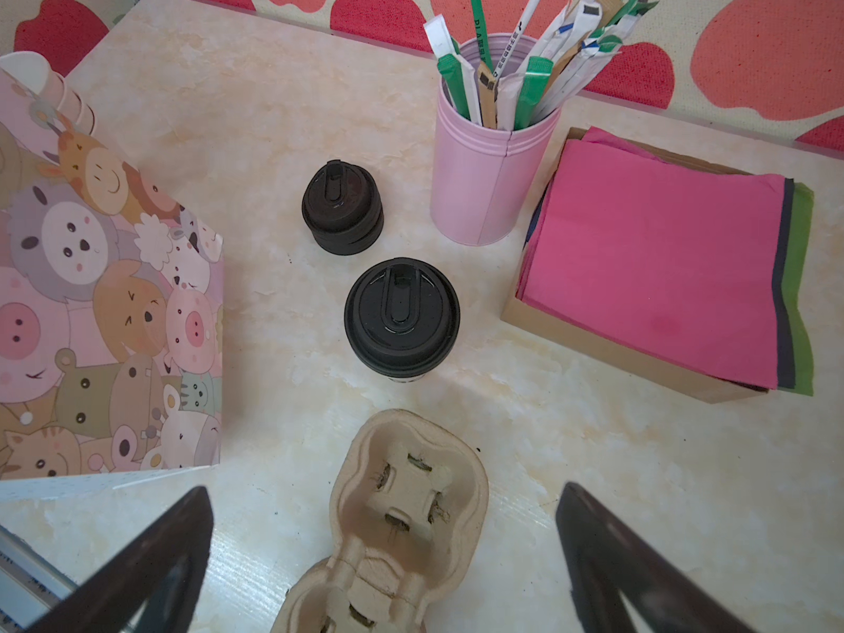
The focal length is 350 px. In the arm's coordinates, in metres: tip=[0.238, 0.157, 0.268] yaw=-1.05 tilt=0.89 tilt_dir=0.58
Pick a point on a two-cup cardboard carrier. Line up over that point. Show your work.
Two-cup cardboard carrier: at (412, 488)
Going straight down, the gripper lands at: (401, 487)
Gap right in the image ~ 0.010 m
Gap up in the image ~ -0.001 m
Image right, in the arm's axes = (cos(yaw), sin(yaw)) = (cos(-1.05), sin(-1.05)) = (0.498, -0.867)
Image up, in the arm's axes = (-sin(yaw), cos(yaw)) = (0.867, 0.498)
Move = gap right * image right + gap up * image up = 0.010 * (0.498, -0.867) + (-0.001) * (0.867, 0.498) = (0.004, -0.009) m
Target = tip + move = (0.238, 0.157) + (0.004, -0.009) = (0.242, 0.148) m
Length of the move = sqrt(0.004**2 + (-0.009)**2) = 0.010 m
Already lined up (within 0.02 m)? 0.010 < 0.02, so yes
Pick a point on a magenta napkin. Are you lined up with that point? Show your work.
Magenta napkin: at (656, 262)
Going straight down, the gripper lands at: (401, 487)
Gap right in the image ~ 0.247 m
Gap up in the image ~ 0.183 m
Image right, in the arm's axes = (cos(yaw), sin(yaw)) = (cos(-1.05), sin(-1.05)) = (0.498, -0.867)
Image up, in the arm's axes = (-sin(yaw), cos(yaw)) = (0.867, 0.498)
Move = gap right * image right + gap up * image up = 0.247 * (0.498, -0.867) + 0.183 * (0.867, 0.498) = (0.282, -0.123) m
Target = tip + move = (0.238, 0.157) + (0.282, -0.123) = (0.520, 0.034) m
Length of the move = sqrt(0.282**2 + (-0.123)**2) = 0.308 m
Lined up (within 0.02 m)? 0.308 >= 0.02, so no
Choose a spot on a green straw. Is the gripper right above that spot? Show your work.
Green straw: at (480, 32)
Going straight down, the gripper lands at: (401, 487)
Gap right in the image ~ 0.075 m
Gap up in the image ~ 0.326 m
Image right, in the arm's axes = (cos(yaw), sin(yaw)) = (cos(-1.05), sin(-1.05)) = (0.498, -0.867)
Image up, in the arm's axes = (-sin(yaw), cos(yaw)) = (0.867, 0.498)
Move = gap right * image right + gap up * image up = 0.075 * (0.498, -0.867) + 0.326 * (0.867, 0.498) = (0.320, 0.097) m
Target = tip + move = (0.238, 0.157) + (0.320, 0.097) = (0.558, 0.254) m
Length of the move = sqrt(0.320**2 + 0.097**2) = 0.334 m
Lined up (within 0.02 m)? 0.334 >= 0.02, so no
